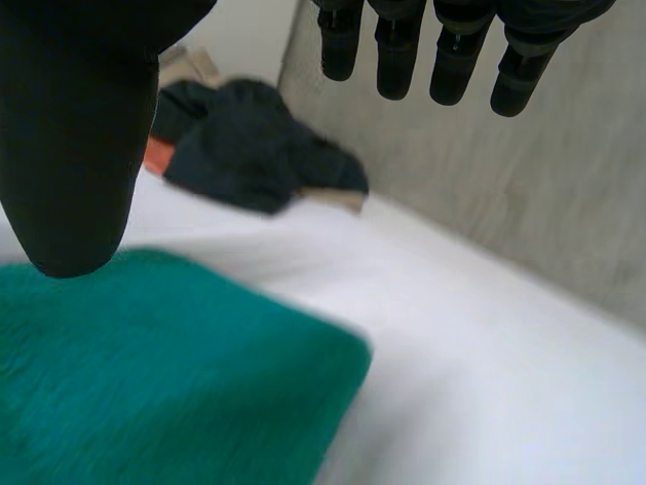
> What is the distance between the camera and point <354, 310>? Give it in mm. Roughly is fine. Don't use digits.
three hundred sixty-five millimetres
> Could you estimate how far point <433, 434> is from the camera? Give it in mm. Roughly is fine. Don't use digits.
two hundred fifty-seven millimetres
> Can you tell if point <428, 202> is more than 1000 millimetres away from the camera? (Y/N)
N
> Given point <563, 79> and point <295, 46>, return the one closer to the camera.
point <563, 79>
> How far does point <428, 202> sit from point <433, 434>? Give it in mm. Roughly is fine. Don't use digits.
five hundred fifty-five millimetres
> Please report the distance between the lens and point <583, 244>. Give it in mm. Roughly is fine. Don't use digits.
six hundred eight millimetres
> Please tell me the depth of point <226, 252> as seen from the camera. Give it in mm. Roughly is fine. Don't use digits.
three hundred ninety-three millimetres
